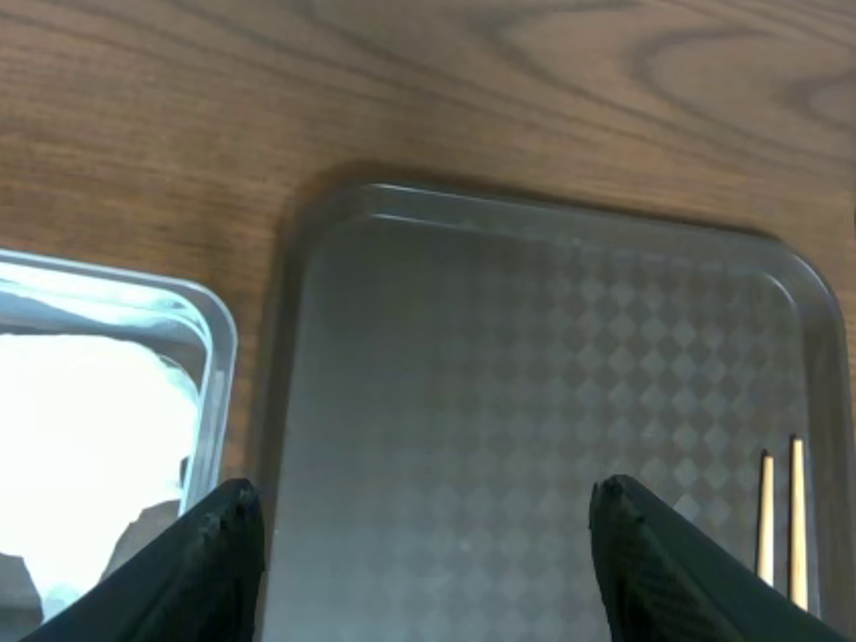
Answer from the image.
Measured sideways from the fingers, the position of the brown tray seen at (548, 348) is 5.9 cm to the right.
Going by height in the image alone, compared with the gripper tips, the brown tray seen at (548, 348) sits higher.
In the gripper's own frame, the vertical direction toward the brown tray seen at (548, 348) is down.
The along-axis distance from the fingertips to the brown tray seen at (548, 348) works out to 20.4 cm.
